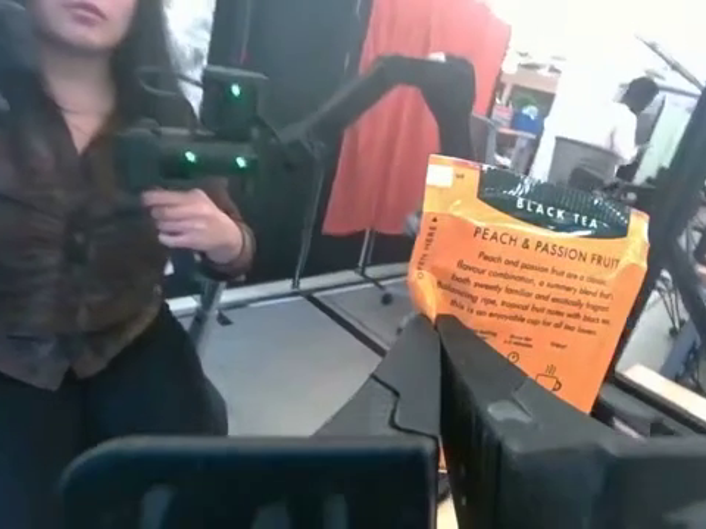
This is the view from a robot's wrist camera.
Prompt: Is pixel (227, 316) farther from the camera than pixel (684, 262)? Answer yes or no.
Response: yes

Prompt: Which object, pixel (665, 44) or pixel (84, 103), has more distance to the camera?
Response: pixel (665, 44)

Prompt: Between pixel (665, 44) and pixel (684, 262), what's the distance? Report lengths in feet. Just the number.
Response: 11.0

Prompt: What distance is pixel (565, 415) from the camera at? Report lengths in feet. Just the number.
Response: 0.2

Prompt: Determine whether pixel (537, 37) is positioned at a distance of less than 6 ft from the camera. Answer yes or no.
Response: no

